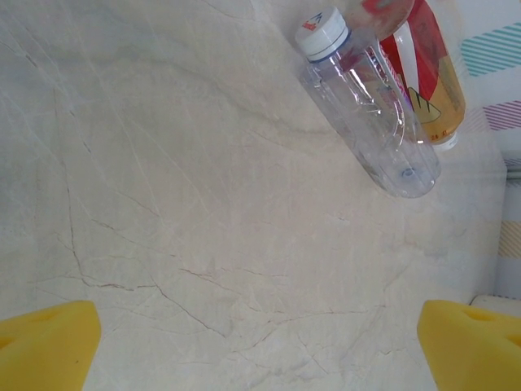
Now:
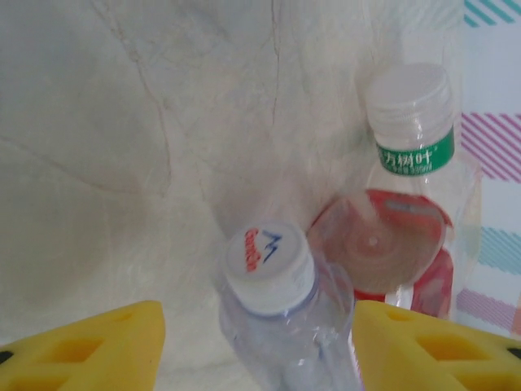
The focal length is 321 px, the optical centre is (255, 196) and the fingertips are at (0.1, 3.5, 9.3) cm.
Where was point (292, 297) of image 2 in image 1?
[338, 35]
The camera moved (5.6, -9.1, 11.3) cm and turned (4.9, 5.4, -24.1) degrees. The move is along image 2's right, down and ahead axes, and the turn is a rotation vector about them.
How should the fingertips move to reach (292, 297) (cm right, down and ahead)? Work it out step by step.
In image 1: (338, 35)
Lens distortion: small
Without the rotation = (338, 35) rotated by (-4.9, -5.4, 24.1) degrees = (354, 109)
Parallax in y = 109 - 297 = -188 px
Pixels from centre = 109 - 196 = -87 px
Depth = (focal length * move down - pixels from centre * move ahead) / parallax = (321 * (-9.1) - (-87) * 11.3) / (-188) = (-2921.1 - (-983.1)) / (-188) = -1938 / (-188) = 10.3 cm
Right of the camera = (x - centre x) * depth / focal length = (292 - 255) * 10.3 / 321 = 1.2 cm
Down from the camera = (y - centre y) * depth / focal length = (297 - 196) * 10.3 / 321 = 3.2 cm
From the fingertips = (right, down, depth) - fingertips = (1.2, 3.2, 10.3) - (0.1, 3.5, 9.3) = (1.1, -0.3, 1.0) cm
Between the fingers? maybe
